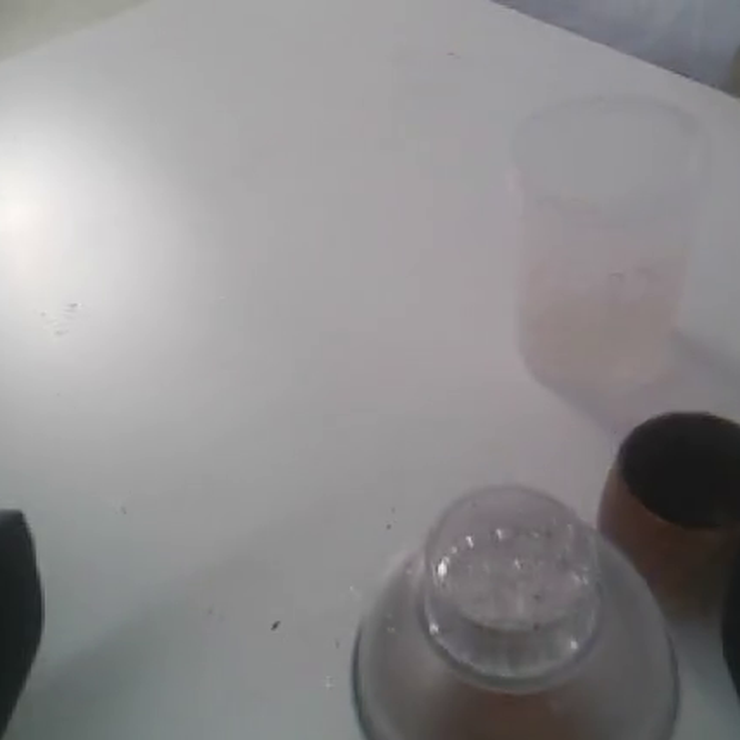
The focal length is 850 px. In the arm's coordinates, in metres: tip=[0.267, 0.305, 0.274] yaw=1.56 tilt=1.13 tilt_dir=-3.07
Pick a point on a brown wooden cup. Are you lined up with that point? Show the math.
Brown wooden cup: at (701, 461)
Where the gripper would land if lowered vertically: below the picture
Offset right in the picture ≈ 0.115 m
Offset up in the picture ≈ 0.179 m
Picture right, in the arm's axes = (cos(yaw), sin(yaw)) = (cos(1.56), sin(1.56)) = (0.011, 1.000)
Picture up, in the arm's axes = (-sin(yaw), cos(yaw)) = (-1.000, 0.011)
Move = offset right · picture right + offset up · picture up = 0.115 · (0.011, 1.000) + 0.179 · (-1.000, 0.011) = (-0.178, 0.117) m
Goal = tip + move = (0.267, 0.305) + (-0.178, 0.117) = (0.089, 0.422) m
Length of the move = √((-0.178)² + 0.117²) = 0.213 m
Lined up (within 0.02 m)? 0.213 ≥ 0.02, so no
